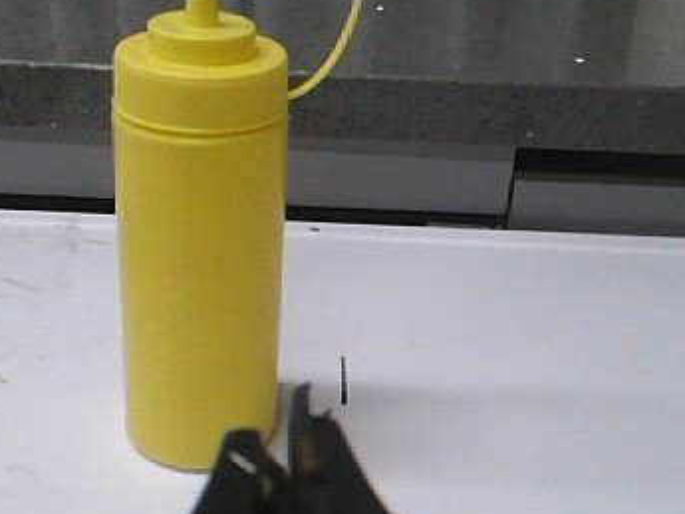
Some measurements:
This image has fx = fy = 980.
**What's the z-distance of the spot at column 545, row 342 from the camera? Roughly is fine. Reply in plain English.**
I'd say 49 cm.

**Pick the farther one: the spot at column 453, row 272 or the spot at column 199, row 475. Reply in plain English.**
Farther: the spot at column 453, row 272

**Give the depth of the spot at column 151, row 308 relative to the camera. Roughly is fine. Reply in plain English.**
Somewhere near 35 cm.

